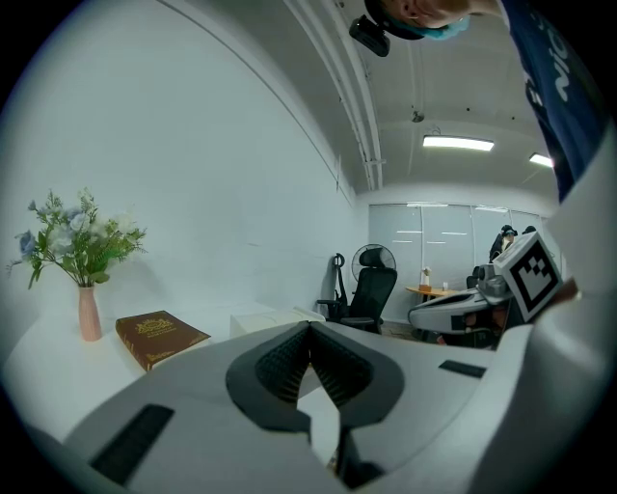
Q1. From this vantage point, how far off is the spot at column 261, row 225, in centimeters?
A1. about 79.0 cm

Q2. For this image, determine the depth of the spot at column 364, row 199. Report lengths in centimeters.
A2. about 310.3 cm

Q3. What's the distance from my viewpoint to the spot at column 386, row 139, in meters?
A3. about 2.329 m

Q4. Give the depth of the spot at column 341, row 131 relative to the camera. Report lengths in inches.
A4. about 84.0 in

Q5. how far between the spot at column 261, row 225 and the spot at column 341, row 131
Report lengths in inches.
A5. about 98.2 in

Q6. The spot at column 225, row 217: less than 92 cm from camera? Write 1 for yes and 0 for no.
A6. 1

